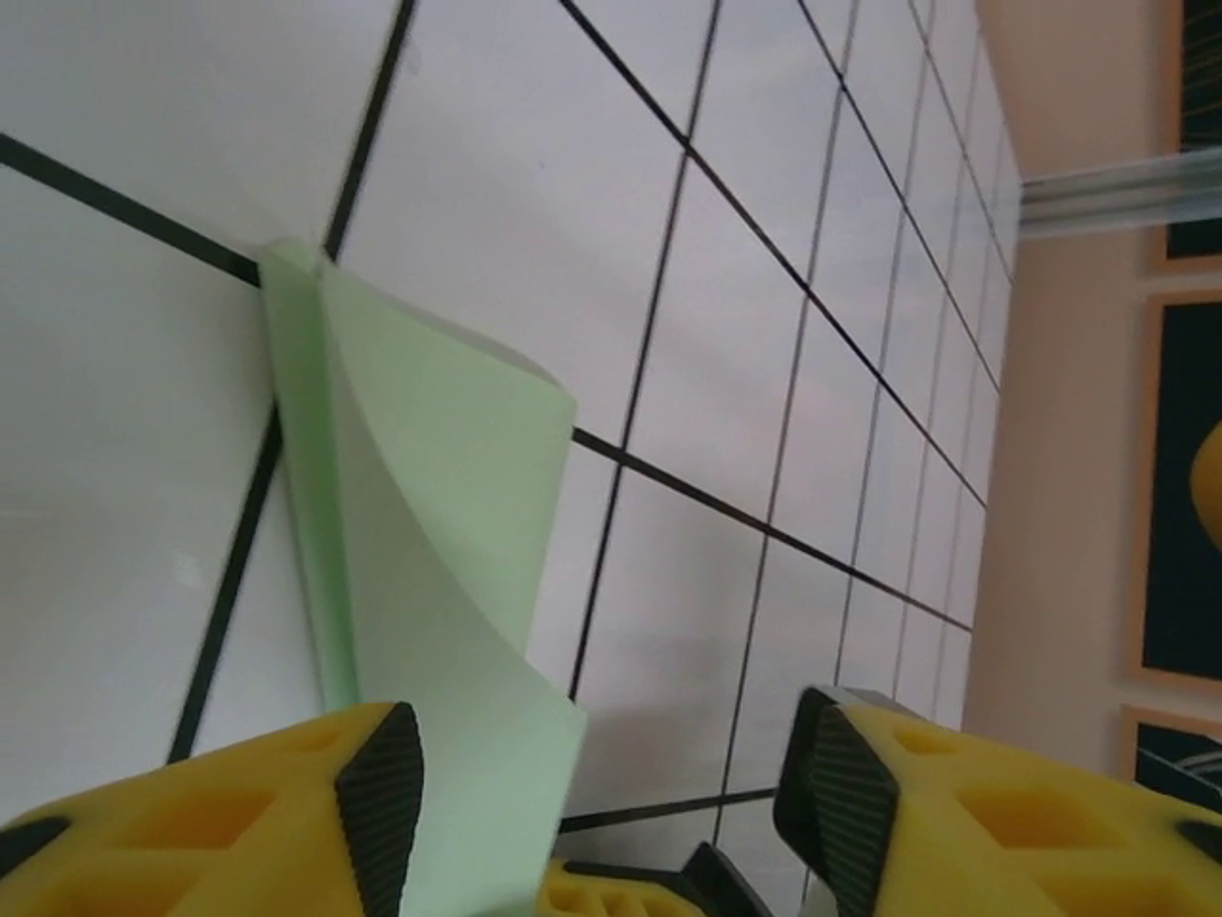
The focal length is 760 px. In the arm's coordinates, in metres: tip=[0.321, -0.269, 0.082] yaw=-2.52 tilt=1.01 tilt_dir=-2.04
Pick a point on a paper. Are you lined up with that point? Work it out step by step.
Paper: pixel (426, 438)
Where the gripper would land if lowered straight down: (289, 638)
Error right in the picture ≈ 0.031 m
Error up in the picture ≈ 0.035 m
Picture right, in the arm's axes = (cos(yaw), sin(yaw)) = (cos(-2.52), sin(-2.52)) = (-0.813, -0.582)
Picture up, in the arm's axes = (-sin(yaw), cos(yaw)) = (0.582, -0.813)
Move = error right * picture right + error up * picture up = 0.031 * (-0.813, -0.582) + 0.035 * (0.582, -0.813) = (-0.005, -0.046) m
New position = tip + move = (0.321, -0.269) + (-0.005, -0.046) = (0.316, -0.315) m
Distance to move = sqrt((-0.005)^2 + (-0.046)^2) = 0.046 m
Lined up (within 0.02 m)? 0.046 >= 0.02, so no
